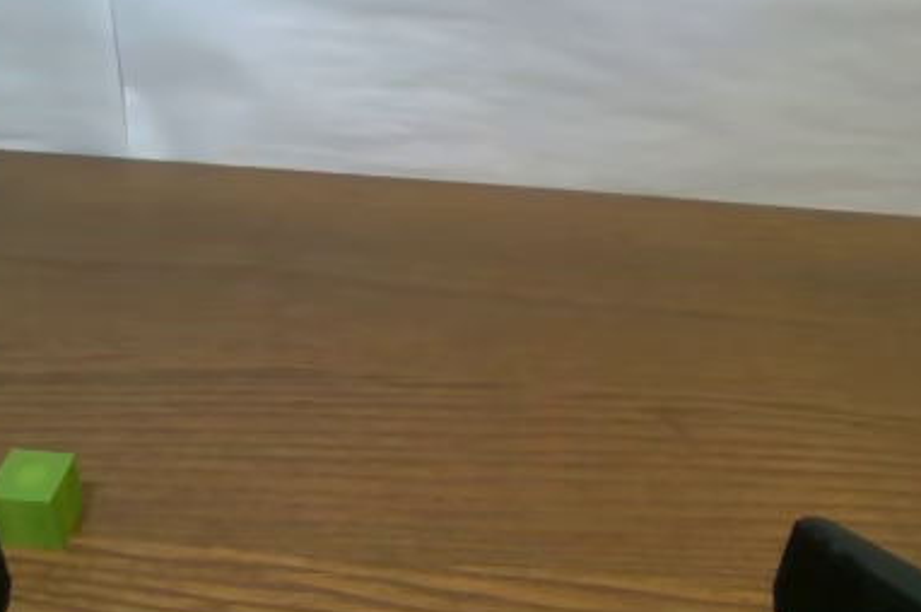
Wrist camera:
What is the Euclidean distance from the gripper fingertips to the green cube in meters? No need to be exact.
Answer:
Around 0.25 m to the green cube.
